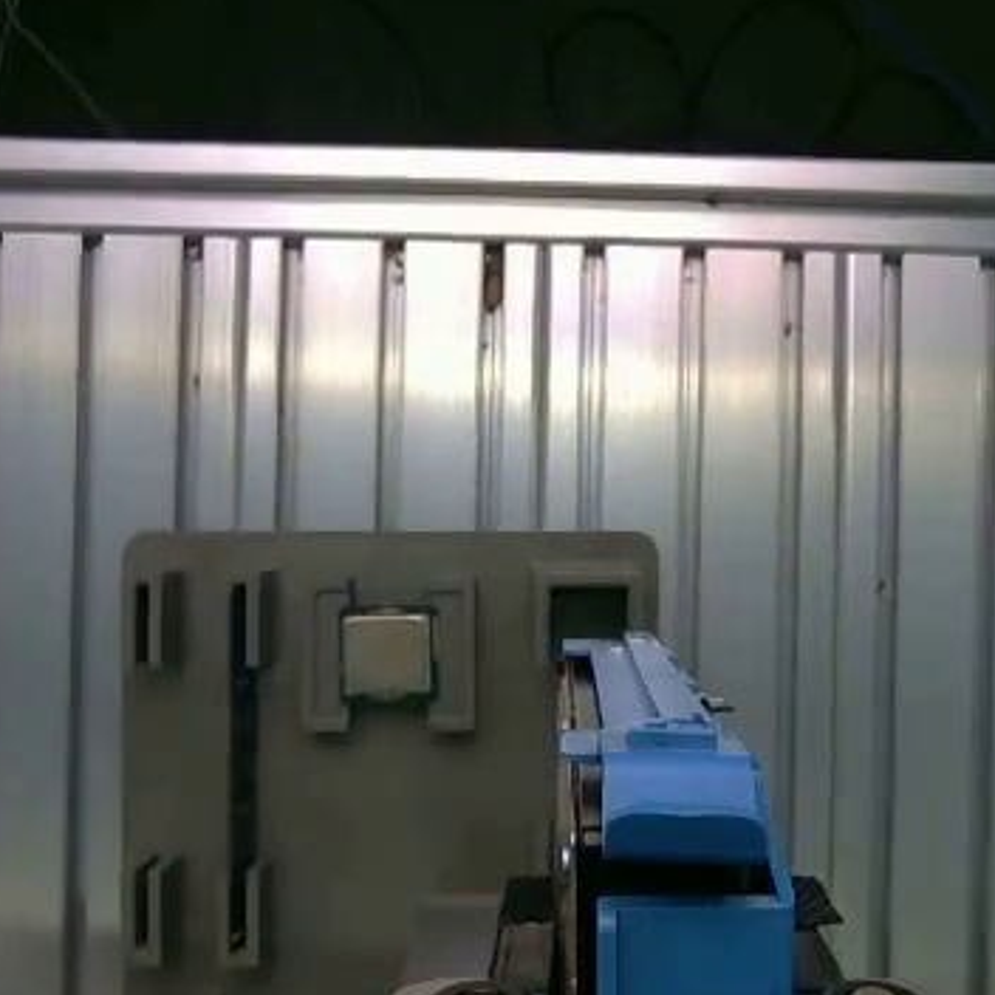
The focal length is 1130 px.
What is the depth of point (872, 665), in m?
0.445
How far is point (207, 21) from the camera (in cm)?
127.8
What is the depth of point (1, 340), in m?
0.441
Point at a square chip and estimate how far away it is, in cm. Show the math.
Pixel: (385, 660)
Edge pixels: (388, 611), (388, 702)
Size in the image = 702 - 611 = 91 px
Real size: about 3.4 cm
Distance = focal length * real size / size in the image = 1130 * 3.4 / 91 = 42.2 cm
